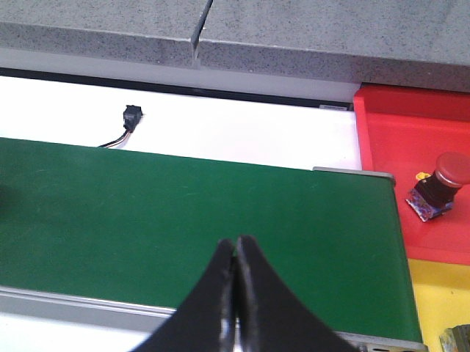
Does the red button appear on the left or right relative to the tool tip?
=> right
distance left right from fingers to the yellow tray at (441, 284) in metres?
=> 0.195 meters right
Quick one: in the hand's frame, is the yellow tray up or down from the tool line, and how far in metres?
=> 0.156 meters down
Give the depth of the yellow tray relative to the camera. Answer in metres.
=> 0.349 meters
